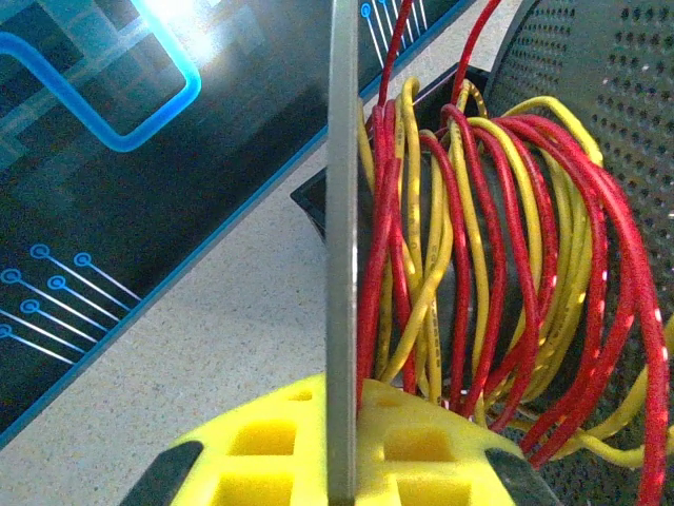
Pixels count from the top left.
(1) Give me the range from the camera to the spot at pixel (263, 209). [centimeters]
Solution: Around 54.4 cm
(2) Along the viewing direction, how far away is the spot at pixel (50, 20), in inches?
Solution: Around 14.4 in
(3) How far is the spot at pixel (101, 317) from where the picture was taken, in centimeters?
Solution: Around 51.6 cm
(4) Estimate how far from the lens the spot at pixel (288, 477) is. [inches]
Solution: Around 2.3 in
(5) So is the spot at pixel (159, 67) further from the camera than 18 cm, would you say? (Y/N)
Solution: Y
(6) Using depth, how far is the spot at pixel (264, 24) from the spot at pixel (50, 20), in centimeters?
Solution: Around 22.6 cm
